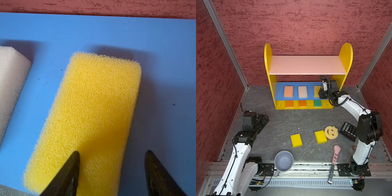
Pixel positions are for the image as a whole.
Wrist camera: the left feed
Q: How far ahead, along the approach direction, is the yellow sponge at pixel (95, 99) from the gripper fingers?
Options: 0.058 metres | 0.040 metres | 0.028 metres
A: 0.028 metres
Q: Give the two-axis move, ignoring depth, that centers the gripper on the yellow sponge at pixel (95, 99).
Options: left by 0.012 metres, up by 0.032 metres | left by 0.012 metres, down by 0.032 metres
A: left by 0.012 metres, up by 0.032 metres
